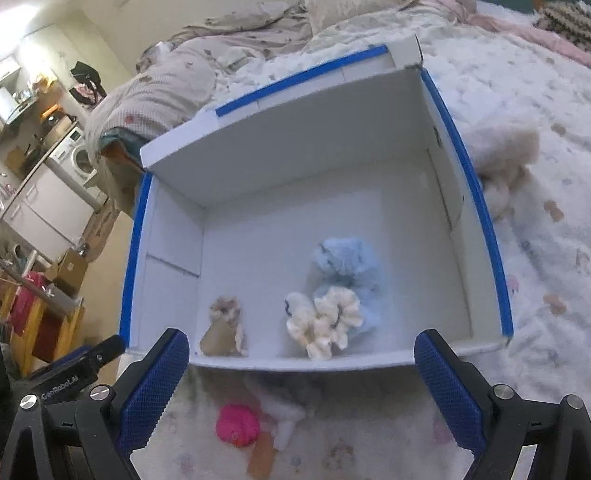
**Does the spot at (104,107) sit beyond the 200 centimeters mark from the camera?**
No.

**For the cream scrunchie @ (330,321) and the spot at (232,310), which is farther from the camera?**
The spot at (232,310).

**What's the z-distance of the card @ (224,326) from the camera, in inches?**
12.2 inches.

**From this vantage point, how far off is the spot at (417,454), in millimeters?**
175 millimeters.

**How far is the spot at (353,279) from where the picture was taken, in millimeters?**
252 millimeters.

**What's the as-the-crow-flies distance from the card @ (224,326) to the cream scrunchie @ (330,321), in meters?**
0.139 meters.

